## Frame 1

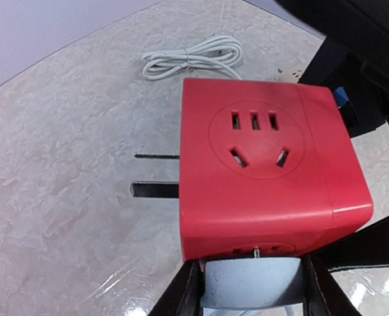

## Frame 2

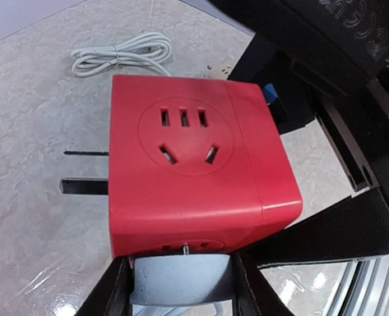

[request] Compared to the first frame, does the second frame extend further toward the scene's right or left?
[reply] Right.
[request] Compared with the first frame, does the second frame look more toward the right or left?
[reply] Right.
